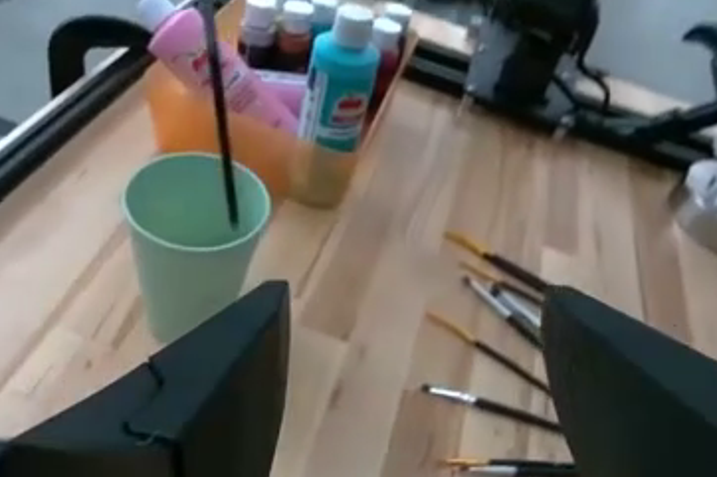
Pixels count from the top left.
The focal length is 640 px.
Q: In a copy of this image mirrored left-to-right, is the pink bottle @ (x=179, y=46) to the right or left of the teal bottle @ (x=345, y=56)?
A: right
Q: After turning the printed photo 360 degrees, which side of the teal bottle @ (x=345, y=56) is the pink bottle @ (x=179, y=46) on, right or left?
A: left
